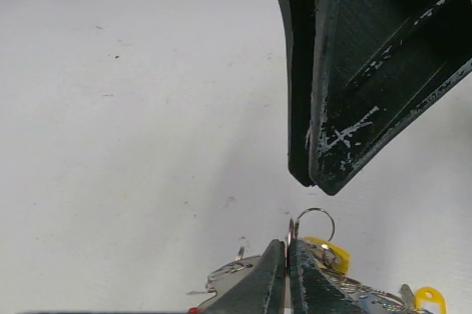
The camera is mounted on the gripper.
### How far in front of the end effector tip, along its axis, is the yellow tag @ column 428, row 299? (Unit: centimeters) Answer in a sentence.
Moving straight along its axis, the tool tip reaches the level of the yellow tag @ column 428, row 299 after 5 cm.

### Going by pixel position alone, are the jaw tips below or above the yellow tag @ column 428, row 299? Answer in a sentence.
The jaw tips appear above the yellow tag @ column 428, row 299 in the photo.

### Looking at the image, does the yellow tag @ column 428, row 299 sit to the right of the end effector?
yes

